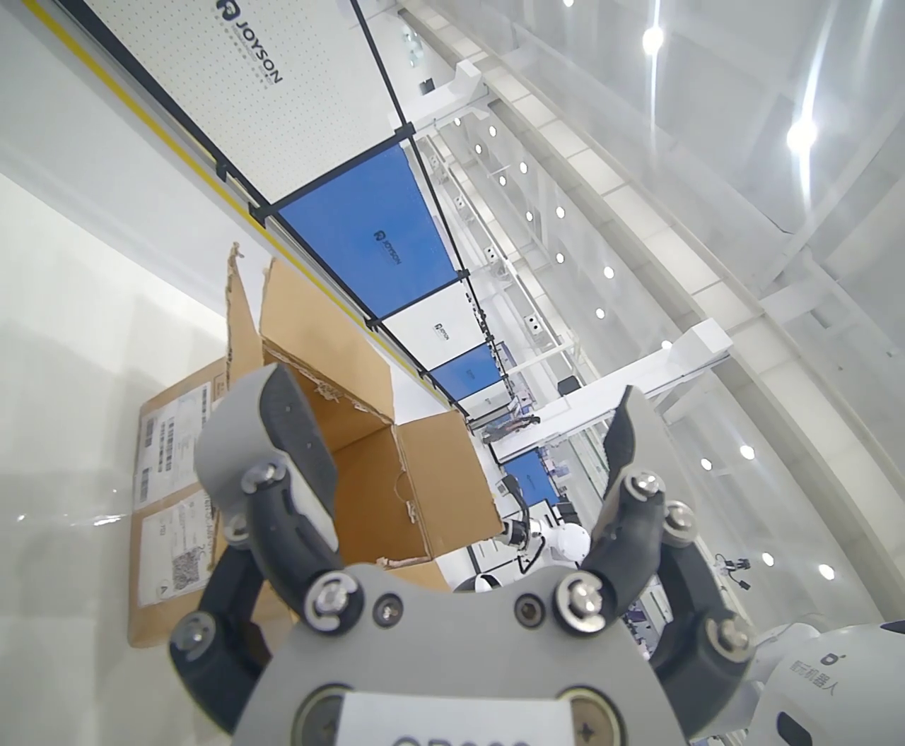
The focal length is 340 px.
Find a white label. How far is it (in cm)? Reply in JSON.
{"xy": [177, 537], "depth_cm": 27.0}
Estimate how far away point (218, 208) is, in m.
1.80
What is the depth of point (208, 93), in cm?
157.5
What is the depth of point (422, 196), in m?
2.45
